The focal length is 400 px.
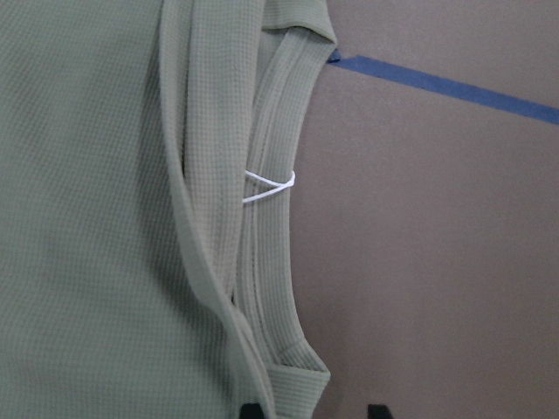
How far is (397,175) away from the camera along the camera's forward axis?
0.201 m

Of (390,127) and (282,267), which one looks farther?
(390,127)

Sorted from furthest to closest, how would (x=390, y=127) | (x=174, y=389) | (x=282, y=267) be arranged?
(x=390, y=127) → (x=282, y=267) → (x=174, y=389)

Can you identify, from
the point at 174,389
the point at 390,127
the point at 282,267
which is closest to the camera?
the point at 174,389

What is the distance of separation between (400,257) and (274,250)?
0.199 feet

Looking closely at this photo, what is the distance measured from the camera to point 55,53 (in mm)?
182

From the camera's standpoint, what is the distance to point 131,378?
0.155 m

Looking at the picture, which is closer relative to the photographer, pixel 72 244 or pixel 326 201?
pixel 72 244

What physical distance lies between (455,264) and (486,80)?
0.106m

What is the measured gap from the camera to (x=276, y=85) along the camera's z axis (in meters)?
0.198

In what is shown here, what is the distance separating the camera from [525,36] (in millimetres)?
234

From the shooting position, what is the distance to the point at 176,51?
190 mm

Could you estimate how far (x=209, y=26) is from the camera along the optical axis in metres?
0.198

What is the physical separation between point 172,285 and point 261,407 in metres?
0.059

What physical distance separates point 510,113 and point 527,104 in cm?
1.3

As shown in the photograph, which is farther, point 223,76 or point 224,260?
point 223,76

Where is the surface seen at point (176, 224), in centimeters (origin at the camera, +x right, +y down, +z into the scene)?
(-4.3, 0.7, 16.6)

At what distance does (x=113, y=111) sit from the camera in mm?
177

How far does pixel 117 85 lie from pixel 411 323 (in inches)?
6.76

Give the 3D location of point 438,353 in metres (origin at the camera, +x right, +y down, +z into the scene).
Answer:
(0.072, 0.066, 0.185)

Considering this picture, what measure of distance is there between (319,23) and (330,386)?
173mm

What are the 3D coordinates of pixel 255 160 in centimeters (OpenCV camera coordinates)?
(-1.2, -2.2, 18.6)

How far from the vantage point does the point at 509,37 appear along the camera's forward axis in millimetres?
232
